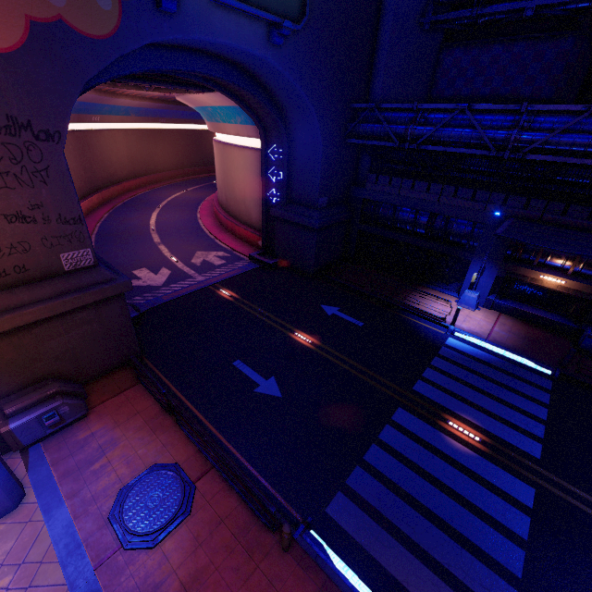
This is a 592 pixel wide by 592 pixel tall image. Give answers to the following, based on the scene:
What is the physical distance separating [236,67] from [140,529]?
61.9 feet

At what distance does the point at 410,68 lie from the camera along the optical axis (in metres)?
18.5

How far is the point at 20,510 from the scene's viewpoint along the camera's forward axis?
8.02m

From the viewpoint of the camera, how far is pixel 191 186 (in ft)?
156

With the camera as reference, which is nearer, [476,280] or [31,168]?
[31,168]

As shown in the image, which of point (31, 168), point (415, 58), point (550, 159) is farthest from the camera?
point (415, 58)

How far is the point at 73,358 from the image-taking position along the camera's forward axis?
1111cm

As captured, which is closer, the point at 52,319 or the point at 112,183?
the point at 52,319

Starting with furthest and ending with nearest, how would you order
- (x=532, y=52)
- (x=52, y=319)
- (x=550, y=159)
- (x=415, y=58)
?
(x=415, y=58) → (x=532, y=52) → (x=550, y=159) → (x=52, y=319)

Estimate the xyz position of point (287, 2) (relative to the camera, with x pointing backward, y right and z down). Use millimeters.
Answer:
(-12102, -359, -12007)

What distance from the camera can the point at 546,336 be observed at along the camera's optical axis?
16.2 metres

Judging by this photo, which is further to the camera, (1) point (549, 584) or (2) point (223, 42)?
(2) point (223, 42)

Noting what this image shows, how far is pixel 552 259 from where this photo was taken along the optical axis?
15.7 metres

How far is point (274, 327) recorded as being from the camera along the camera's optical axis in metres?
16.0

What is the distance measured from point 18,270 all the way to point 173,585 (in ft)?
32.3

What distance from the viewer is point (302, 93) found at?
1541 centimetres

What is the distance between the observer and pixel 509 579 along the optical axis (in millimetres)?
7418

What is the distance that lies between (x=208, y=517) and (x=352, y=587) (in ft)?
13.1

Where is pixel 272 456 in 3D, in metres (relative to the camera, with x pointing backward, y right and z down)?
(-9.84, -0.78, 5.34)

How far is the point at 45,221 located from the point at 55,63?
14.6 feet

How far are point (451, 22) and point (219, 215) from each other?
22.8 meters

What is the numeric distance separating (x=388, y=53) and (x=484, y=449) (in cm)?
2144

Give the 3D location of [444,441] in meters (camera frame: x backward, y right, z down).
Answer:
(-10.62, 5.33, 5.23)
